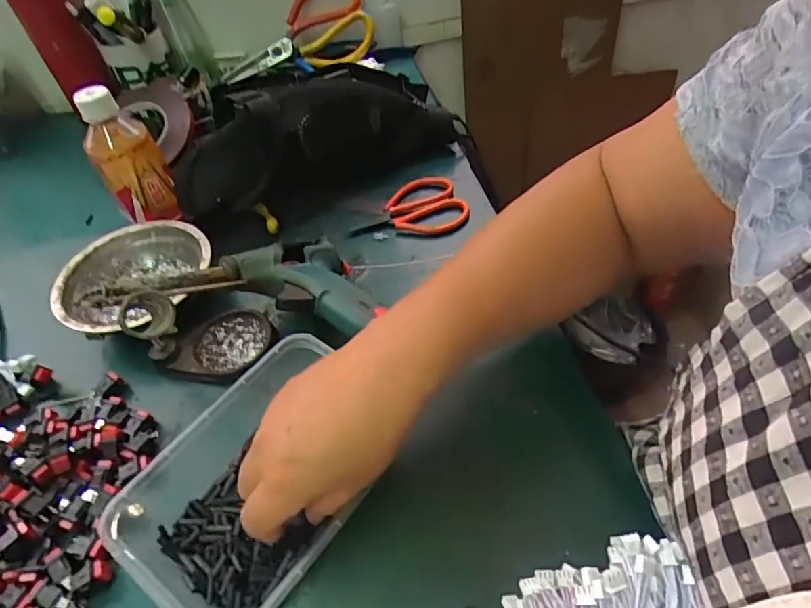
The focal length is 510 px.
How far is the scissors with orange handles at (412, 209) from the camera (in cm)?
49.9
